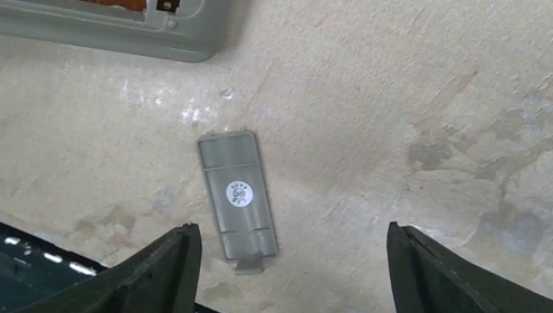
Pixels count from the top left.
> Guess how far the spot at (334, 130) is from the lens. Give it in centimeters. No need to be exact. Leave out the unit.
18
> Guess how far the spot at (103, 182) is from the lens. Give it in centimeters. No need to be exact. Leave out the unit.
21
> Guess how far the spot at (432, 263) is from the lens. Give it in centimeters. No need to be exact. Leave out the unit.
11
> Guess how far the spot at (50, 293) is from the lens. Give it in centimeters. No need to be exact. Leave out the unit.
23
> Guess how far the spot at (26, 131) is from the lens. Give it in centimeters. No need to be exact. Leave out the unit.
21
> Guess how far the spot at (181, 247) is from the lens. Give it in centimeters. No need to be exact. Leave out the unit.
13
